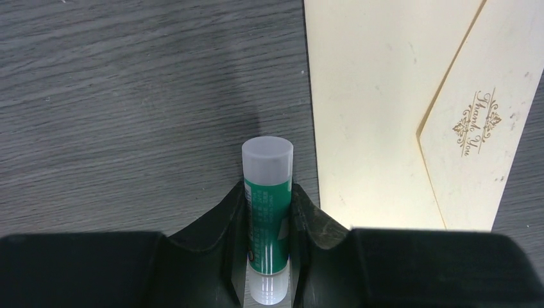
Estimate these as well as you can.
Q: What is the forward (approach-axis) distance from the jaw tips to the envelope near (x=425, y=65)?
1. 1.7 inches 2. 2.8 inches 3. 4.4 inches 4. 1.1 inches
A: 4. 1.1 inches
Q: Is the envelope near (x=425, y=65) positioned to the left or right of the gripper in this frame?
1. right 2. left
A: 1. right
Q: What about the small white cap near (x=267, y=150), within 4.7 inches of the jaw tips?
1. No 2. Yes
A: 2. Yes
